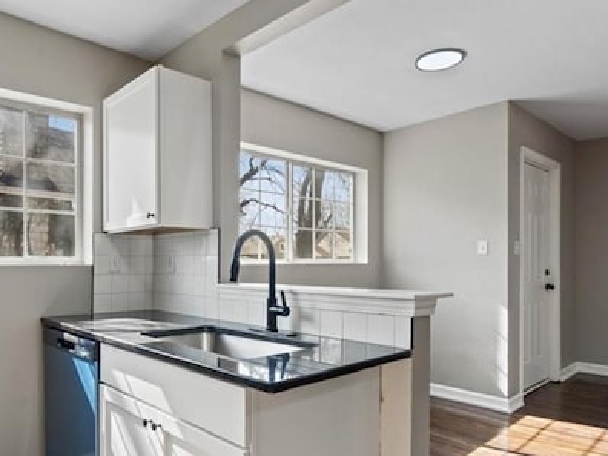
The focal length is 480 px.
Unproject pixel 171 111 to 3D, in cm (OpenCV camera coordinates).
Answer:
(-64, -55, 230)

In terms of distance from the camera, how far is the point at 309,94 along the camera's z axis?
3750 millimetres

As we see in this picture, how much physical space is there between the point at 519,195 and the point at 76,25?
337 cm

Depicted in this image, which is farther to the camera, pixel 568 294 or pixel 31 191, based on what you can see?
pixel 568 294

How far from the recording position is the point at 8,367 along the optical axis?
2209 mm

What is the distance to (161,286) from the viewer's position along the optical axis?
2781 millimetres

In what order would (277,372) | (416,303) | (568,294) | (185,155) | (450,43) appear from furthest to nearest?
(568,294) > (450,43) > (185,155) > (416,303) > (277,372)

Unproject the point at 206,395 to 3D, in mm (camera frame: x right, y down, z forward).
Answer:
(-287, 490, 1362)

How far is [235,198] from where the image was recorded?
2.49 metres

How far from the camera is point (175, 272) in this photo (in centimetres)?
268

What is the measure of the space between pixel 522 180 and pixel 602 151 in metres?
1.55

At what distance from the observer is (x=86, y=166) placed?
2.64m

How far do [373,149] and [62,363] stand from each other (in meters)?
3.42

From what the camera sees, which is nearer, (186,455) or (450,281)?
(186,455)

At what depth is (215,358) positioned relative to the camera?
145 cm

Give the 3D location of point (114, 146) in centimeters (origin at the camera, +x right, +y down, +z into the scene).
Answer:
(-102, -43, 253)

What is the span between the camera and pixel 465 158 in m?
4.14

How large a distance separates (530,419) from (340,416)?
8.85 ft

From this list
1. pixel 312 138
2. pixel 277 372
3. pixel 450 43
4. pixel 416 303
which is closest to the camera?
pixel 277 372

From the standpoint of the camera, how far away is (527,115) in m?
4.27

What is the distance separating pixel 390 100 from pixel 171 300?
7.60 feet

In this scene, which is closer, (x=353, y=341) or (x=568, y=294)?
(x=353, y=341)

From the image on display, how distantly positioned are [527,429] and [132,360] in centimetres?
287
